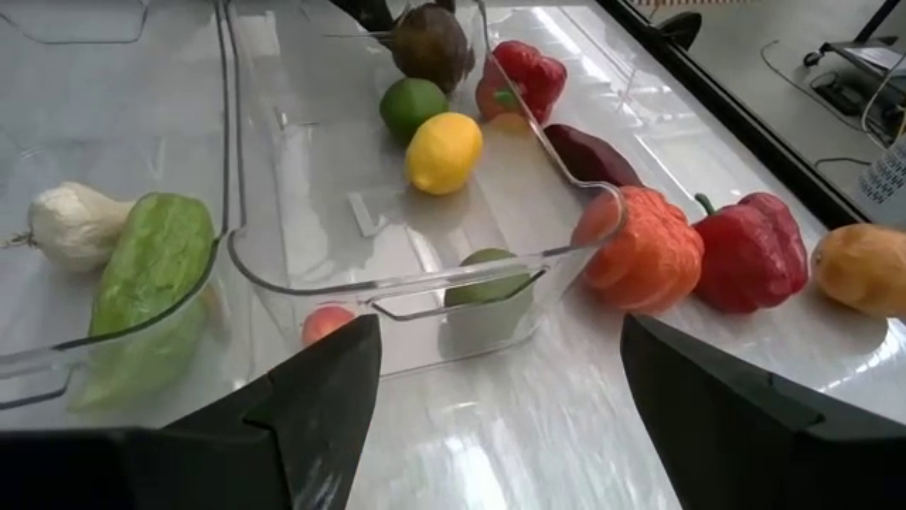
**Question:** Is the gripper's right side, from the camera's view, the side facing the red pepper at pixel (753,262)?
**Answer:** Yes

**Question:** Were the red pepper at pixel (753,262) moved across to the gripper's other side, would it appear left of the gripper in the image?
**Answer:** Yes

